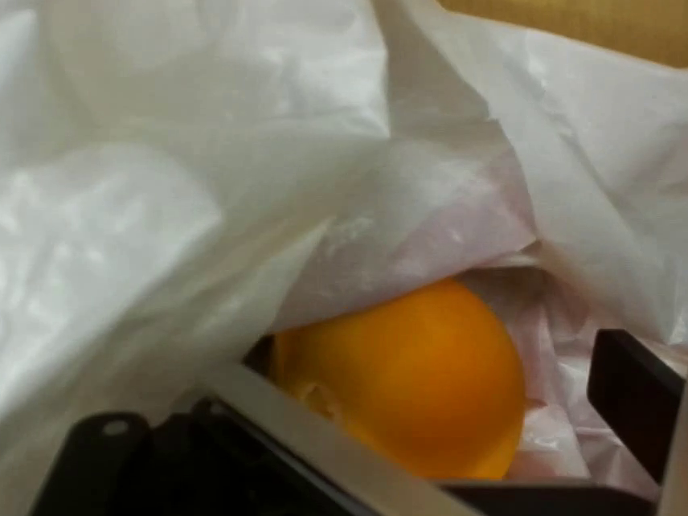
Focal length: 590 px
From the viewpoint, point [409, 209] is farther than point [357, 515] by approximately 6.6 cm.
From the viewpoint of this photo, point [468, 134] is 14.1 cm away.
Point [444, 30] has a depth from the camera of 13.7 cm.
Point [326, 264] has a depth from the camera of 14.4 cm.
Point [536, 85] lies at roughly 13.7 cm from the camera.
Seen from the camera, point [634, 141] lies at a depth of 13.9 cm.
